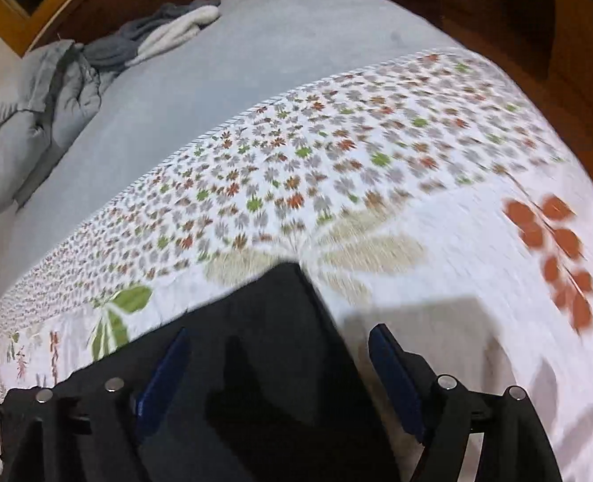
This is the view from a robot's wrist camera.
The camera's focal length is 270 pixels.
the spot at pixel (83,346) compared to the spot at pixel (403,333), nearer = the spot at pixel (403,333)
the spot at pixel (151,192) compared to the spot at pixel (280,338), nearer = the spot at pixel (280,338)
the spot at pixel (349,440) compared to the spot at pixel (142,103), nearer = the spot at pixel (349,440)
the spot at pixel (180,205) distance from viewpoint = 25.4 cm
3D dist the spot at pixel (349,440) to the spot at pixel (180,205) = 24.7 cm
